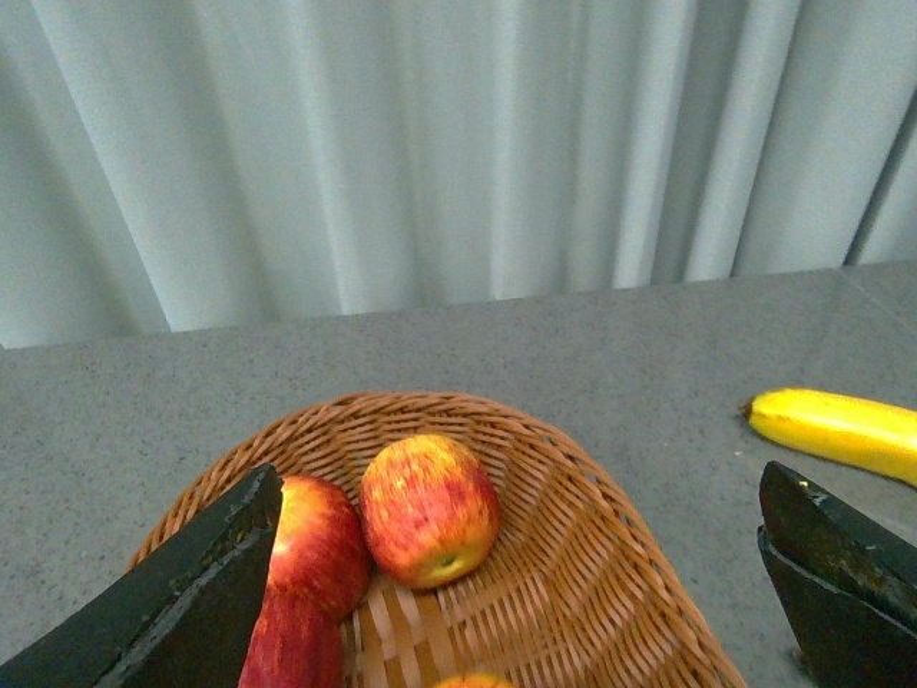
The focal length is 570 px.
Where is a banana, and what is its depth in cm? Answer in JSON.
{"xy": [861, 433], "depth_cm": 35.0}
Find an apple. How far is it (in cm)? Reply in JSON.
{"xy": [427, 495], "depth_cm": 26.2}
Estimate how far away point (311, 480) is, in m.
0.276
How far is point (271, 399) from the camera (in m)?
0.441
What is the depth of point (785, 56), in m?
0.444
